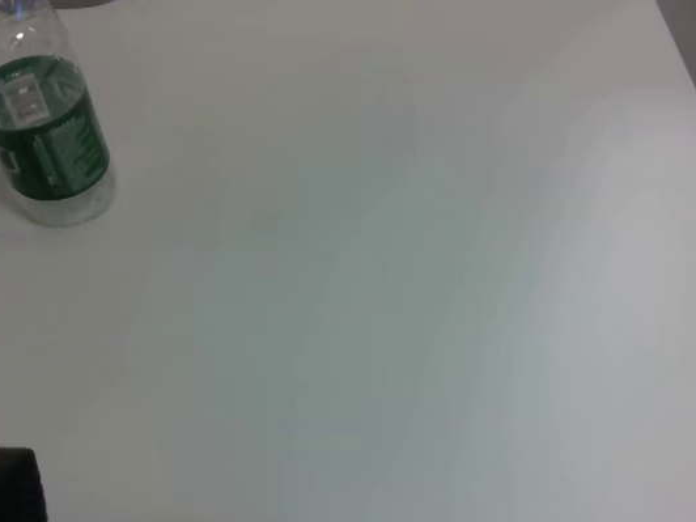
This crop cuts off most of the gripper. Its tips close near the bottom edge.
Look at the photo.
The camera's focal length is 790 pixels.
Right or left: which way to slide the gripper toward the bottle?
left
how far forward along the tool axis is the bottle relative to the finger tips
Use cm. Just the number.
29.2
